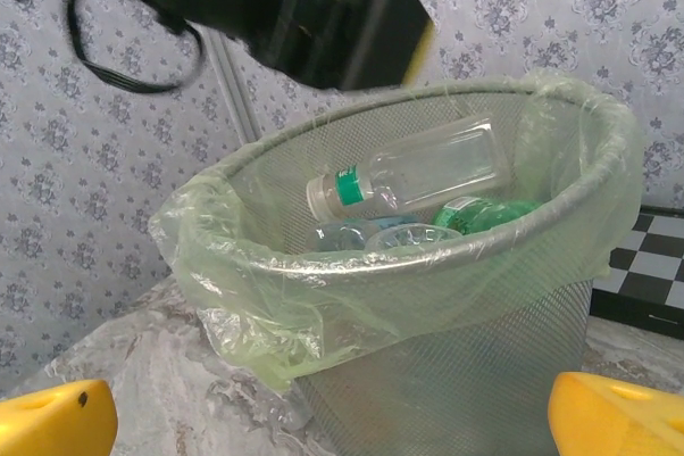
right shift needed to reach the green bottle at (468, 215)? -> Yep.
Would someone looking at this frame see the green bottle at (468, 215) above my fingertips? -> Yep.
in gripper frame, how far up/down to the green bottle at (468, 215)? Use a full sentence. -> The up/down move of the end effector in its own frame that lines it up with the green bottle at (468, 215) is 4.2 cm down.
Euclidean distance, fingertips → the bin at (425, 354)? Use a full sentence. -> The distance from the fingertips to the bin at (425, 354) is 13.7 cm.
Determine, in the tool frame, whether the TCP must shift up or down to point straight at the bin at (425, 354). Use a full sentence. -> To aim directly at the bin at (425, 354), the end effector must shift, in its own frame, down.
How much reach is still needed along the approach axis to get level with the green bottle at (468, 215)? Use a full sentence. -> Counting only the direction the gripper points, the green bottle at (468, 215) is ahead of the jaw tips by 19.5 cm.
